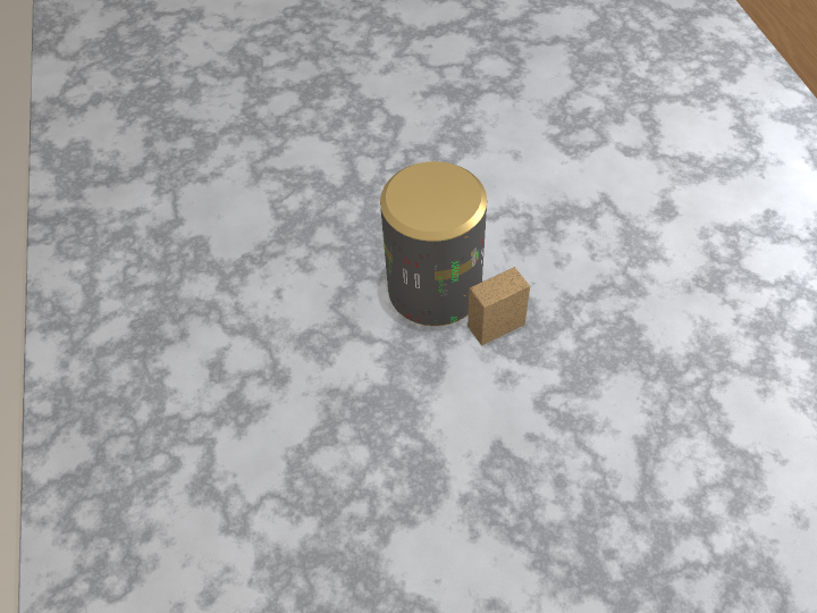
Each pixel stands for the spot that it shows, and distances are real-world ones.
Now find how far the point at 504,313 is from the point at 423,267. 75 mm
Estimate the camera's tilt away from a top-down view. 36°
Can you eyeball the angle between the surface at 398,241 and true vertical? 0°
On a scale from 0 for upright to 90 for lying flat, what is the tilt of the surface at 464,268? 0°
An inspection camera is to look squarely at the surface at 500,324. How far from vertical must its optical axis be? 90°
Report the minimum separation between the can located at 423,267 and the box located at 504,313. 6 mm
